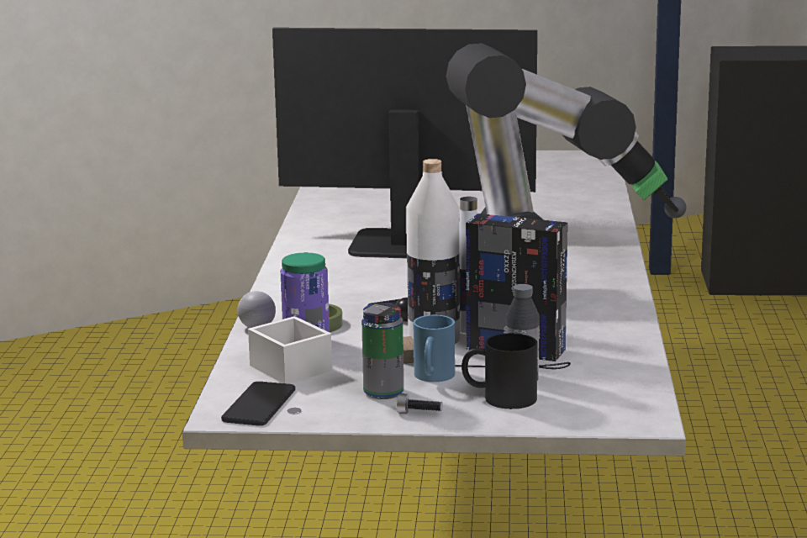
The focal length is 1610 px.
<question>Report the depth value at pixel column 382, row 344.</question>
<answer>2.45 meters.</answer>
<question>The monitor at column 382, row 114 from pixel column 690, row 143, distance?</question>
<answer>3.27 meters.</answer>
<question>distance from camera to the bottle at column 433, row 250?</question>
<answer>2.64 meters.</answer>
